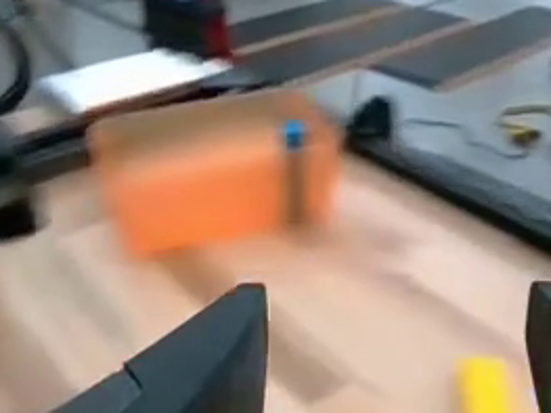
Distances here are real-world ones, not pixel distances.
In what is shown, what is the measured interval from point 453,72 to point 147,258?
2835 millimetres

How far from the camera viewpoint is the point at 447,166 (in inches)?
23.16

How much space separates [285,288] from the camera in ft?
1.58

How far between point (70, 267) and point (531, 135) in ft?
7.74

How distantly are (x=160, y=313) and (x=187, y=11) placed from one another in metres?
2.78

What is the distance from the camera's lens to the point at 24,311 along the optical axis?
1.576 feet

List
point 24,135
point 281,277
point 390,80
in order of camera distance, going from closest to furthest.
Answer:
point 281,277 < point 24,135 < point 390,80

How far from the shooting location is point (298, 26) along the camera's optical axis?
3836 mm

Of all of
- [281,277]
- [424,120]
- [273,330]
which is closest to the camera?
[273,330]

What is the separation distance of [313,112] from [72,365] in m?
0.29

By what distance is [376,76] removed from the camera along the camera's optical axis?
10.227 feet

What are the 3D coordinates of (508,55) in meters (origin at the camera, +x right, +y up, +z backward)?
(1.159, 0.750, -3.283)

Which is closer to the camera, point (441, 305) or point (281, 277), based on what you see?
point (441, 305)

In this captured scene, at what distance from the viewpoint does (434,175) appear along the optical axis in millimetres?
580

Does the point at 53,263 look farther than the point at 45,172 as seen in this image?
No

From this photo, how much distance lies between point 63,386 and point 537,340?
36.8cm

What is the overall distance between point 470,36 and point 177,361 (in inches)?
147.87

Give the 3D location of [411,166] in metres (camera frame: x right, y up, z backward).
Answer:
(0.122, 0.035, -0.597)

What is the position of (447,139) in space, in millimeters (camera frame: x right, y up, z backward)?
(666, 259, -2576)

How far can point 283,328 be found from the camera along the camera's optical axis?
0.45 m

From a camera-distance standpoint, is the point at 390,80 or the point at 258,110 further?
the point at 390,80

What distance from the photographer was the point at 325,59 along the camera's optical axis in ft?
10.93

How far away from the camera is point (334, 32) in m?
3.73
